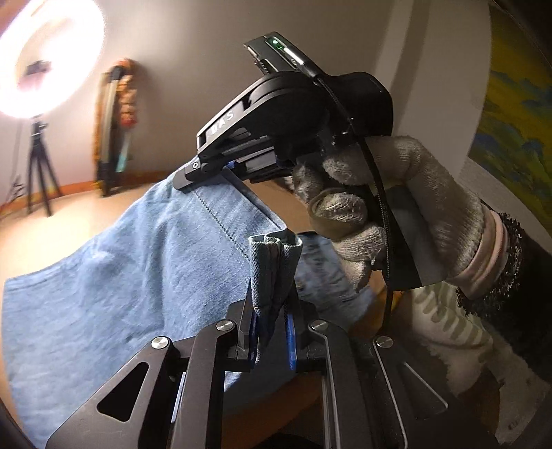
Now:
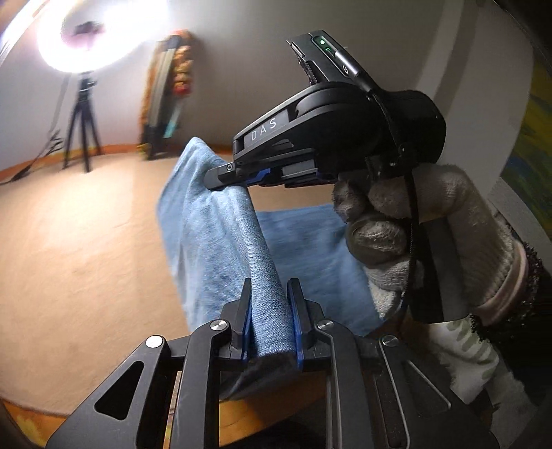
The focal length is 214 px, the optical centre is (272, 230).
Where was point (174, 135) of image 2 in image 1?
[126, 168]
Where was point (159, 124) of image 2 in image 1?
[110, 159]
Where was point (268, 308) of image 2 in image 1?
moved
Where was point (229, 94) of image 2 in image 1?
[176, 118]
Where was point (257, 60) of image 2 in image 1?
[202, 79]
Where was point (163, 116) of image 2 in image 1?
[113, 150]
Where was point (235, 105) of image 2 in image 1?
[184, 128]
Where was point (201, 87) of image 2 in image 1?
[148, 115]
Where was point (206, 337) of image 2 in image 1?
on the gripper
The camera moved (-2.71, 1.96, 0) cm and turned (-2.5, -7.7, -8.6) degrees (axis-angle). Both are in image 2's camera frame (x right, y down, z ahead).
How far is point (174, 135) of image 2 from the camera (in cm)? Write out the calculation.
Same point in image 1: (126, 168)
Lens distortion: too large to triangulate
Depth by eye ≈ 53.3 cm
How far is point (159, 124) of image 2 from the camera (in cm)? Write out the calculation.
Same point in image 1: (110, 159)
Lens distortion: too large to triangulate
Depth by eye ≈ 42.9 cm
